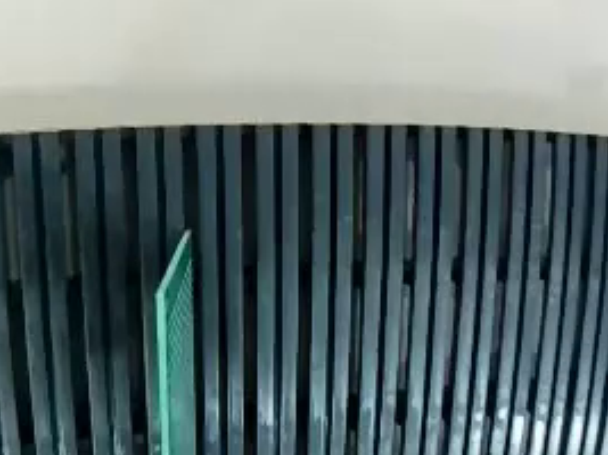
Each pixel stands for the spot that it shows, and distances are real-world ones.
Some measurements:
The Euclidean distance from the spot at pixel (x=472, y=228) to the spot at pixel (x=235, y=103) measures 7.8 cm.
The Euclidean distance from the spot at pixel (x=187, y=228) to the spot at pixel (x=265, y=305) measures 3.0 cm.
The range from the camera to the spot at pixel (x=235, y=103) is 23.7 cm.
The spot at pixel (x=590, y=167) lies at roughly 25.3 cm from the camera.
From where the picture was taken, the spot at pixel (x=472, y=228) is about 24.0 cm away.
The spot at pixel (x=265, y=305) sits 22.4 cm from the camera.
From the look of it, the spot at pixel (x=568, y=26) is 26.7 cm from the camera.
